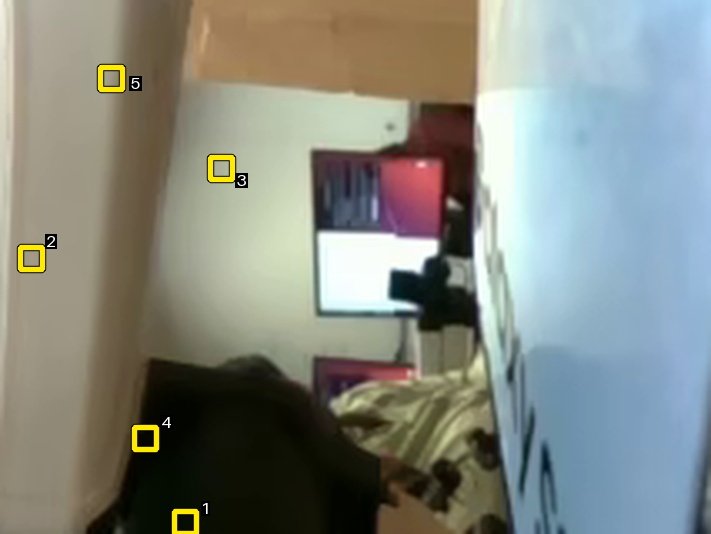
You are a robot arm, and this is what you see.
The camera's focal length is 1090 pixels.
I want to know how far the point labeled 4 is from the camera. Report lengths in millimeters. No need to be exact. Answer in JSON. {"answer_mm": 326}
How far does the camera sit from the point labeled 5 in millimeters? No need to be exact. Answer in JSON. {"answer_mm": 232}
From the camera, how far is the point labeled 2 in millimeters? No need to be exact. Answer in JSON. {"answer_mm": 254}
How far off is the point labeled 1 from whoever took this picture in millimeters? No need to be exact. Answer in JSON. {"answer_mm": 311}
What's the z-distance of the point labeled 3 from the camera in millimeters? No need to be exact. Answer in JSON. {"answer_mm": 3570}
